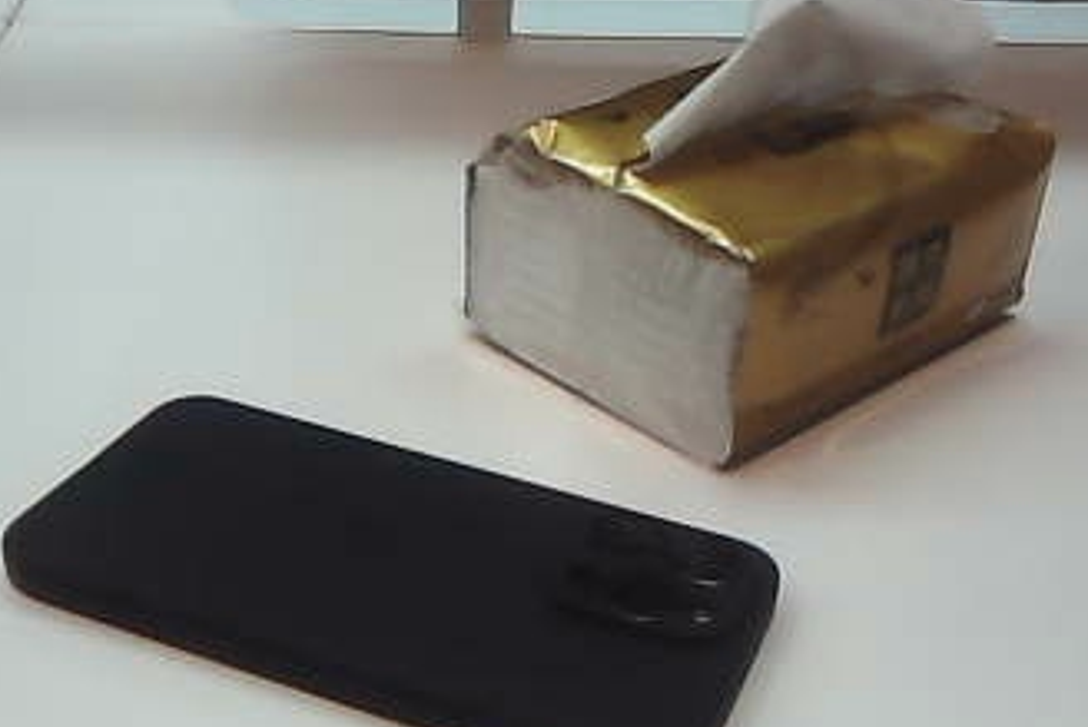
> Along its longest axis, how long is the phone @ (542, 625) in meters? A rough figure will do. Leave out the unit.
0.16
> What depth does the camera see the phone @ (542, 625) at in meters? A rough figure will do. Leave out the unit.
0.31
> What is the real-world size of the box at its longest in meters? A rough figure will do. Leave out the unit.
0.16
